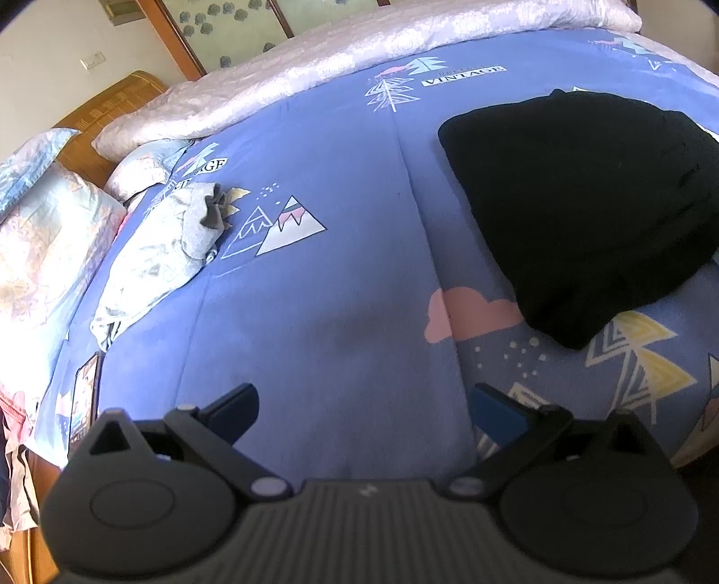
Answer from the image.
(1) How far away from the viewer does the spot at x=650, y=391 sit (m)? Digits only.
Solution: 0.134
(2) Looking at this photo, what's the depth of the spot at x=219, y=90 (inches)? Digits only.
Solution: 38.1
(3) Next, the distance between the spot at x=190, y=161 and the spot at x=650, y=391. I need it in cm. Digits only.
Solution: 99.2
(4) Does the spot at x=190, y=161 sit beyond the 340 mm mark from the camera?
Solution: Yes.
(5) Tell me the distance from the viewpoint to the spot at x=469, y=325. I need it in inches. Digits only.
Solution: 8.4
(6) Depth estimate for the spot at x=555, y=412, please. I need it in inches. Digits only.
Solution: 3.4
